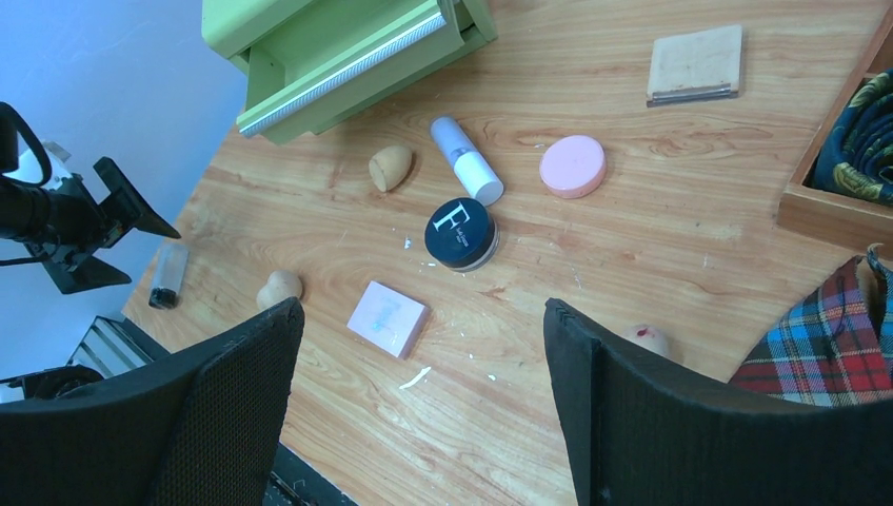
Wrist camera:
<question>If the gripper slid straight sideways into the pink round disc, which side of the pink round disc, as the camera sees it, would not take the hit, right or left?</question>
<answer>Right.</answer>
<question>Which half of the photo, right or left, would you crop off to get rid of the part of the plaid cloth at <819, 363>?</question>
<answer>Right.</answer>
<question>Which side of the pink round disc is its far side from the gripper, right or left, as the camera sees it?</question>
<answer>Right.</answer>
